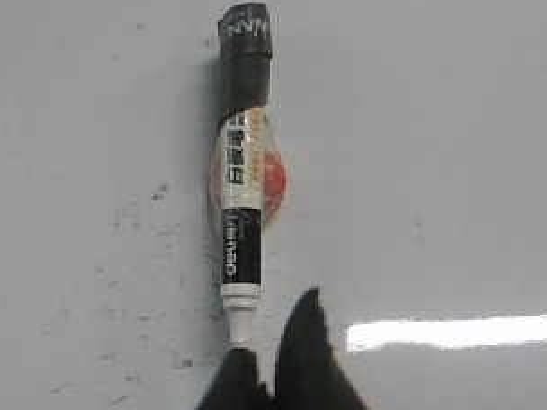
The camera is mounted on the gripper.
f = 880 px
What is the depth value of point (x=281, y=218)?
About 0.345 m from the camera.

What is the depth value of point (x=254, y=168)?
About 0.324 m from the camera.

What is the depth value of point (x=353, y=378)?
About 0.332 m from the camera.

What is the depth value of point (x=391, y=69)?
About 0.356 m from the camera.

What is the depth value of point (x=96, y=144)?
About 0.352 m from the camera.

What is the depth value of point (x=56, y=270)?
About 0.342 m from the camera.

